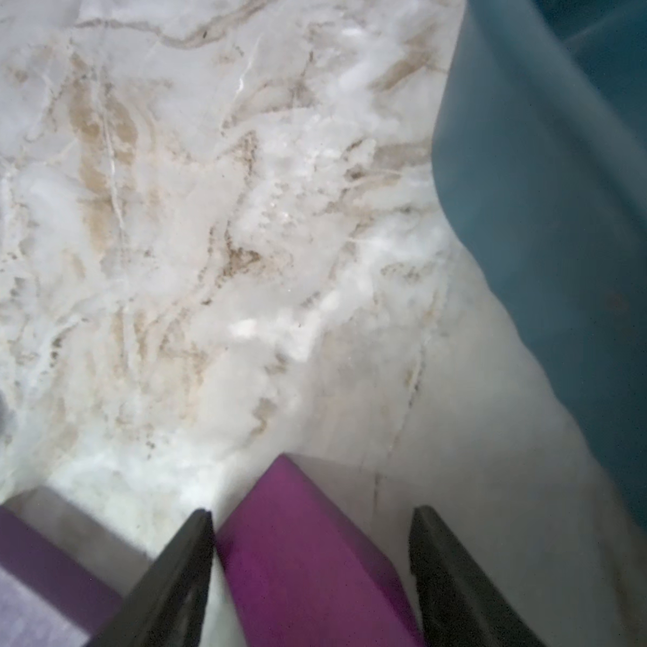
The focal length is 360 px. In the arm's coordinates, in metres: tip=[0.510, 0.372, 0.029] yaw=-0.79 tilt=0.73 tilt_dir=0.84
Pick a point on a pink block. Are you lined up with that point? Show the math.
Pink block: pixel (318, 591)
Spot straight below the gripper: (315, 527)
Offset right in the image ≈ 0.001 m
Offset up in the image ≈ -0.007 m
Image right, in the arm's axes = (cos(yaw), sin(yaw)) = (cos(-0.79), sin(-0.79)) = (0.704, -0.710)
Image up, in the arm's axes = (-sin(yaw), cos(yaw)) = (0.710, 0.704)
Move = offset right × image right + offset up × image up = 0.001 × (0.704, -0.710) + (-0.007) × (0.710, 0.704) = (-0.004, -0.006) m
Target = tip + move = (0.510, 0.372) + (-0.004, -0.006) = (0.506, 0.366) m
Distance to move = √((-0.004)² + (-0.006)²) = 0.007 m
Lined up (within 0.02 m)? 0.007 < 0.02, so yes
